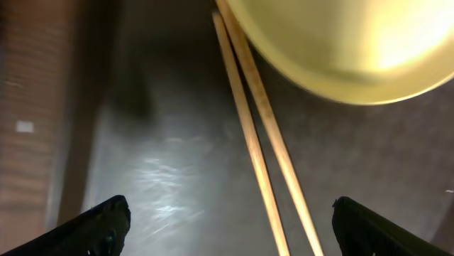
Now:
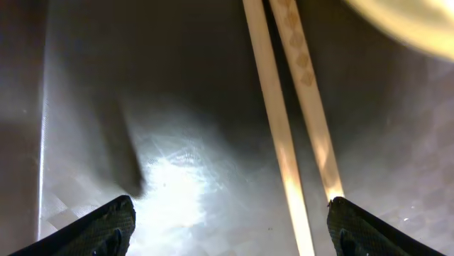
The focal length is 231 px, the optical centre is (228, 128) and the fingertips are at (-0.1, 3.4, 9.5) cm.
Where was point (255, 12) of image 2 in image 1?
[229, 57]
